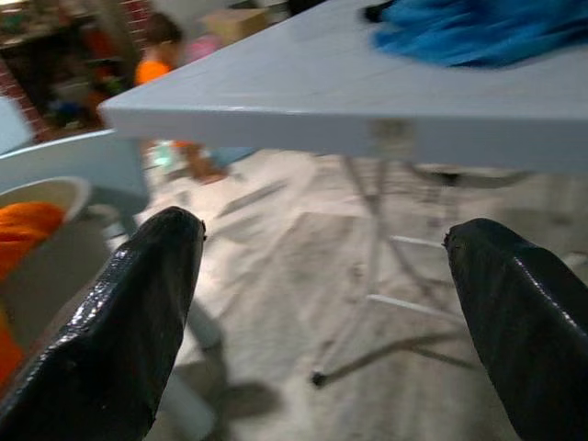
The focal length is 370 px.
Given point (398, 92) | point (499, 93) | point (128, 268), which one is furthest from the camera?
point (398, 92)

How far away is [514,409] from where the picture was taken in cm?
7.5

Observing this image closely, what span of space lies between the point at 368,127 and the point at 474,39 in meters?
0.14

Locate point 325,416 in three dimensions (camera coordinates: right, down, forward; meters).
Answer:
(0.071, 0.437, 0.828)

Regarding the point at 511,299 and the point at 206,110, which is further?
the point at 206,110

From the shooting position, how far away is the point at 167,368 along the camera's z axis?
76 millimetres

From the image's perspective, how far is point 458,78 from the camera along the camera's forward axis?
11.87 inches

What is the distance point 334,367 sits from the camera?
898 mm

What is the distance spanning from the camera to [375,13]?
1.768 ft

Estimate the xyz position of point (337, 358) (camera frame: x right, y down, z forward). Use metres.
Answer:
(0.105, 0.334, 0.894)

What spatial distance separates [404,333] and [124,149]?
78.4cm

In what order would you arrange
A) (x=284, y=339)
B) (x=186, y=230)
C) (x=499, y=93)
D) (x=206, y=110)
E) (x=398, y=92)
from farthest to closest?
(x=284, y=339), (x=206, y=110), (x=398, y=92), (x=499, y=93), (x=186, y=230)

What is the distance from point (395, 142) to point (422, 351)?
2.444 feet

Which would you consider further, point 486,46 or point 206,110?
point 206,110

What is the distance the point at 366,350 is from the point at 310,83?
734 millimetres

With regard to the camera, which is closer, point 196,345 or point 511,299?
point 511,299

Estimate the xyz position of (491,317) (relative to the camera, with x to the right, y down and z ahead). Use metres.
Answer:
(0.042, 0.021, 0.080)

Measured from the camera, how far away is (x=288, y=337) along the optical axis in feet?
3.29

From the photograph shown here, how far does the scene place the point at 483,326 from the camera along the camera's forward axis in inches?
3.29

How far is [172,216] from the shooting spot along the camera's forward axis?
92mm

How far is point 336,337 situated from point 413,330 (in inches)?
7.71

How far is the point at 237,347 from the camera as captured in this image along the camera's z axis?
3.321ft

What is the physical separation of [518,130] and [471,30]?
0.15m
